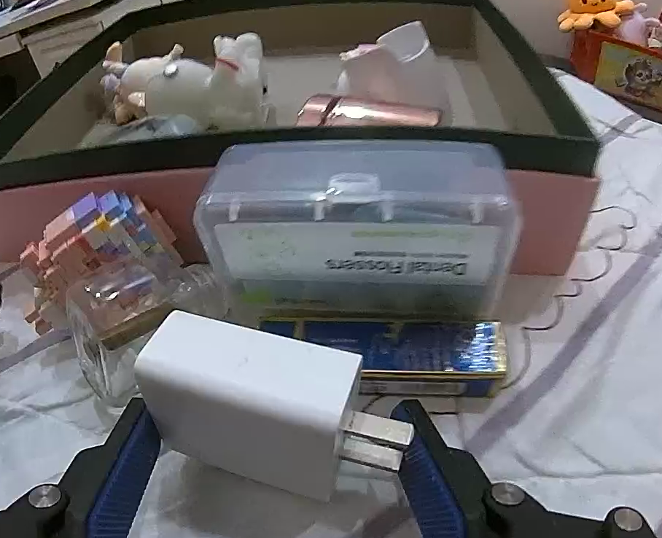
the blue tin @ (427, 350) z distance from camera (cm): 13.1
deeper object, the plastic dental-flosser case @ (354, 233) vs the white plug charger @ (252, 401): plastic dental-flosser case
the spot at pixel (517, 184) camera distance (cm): 13.5
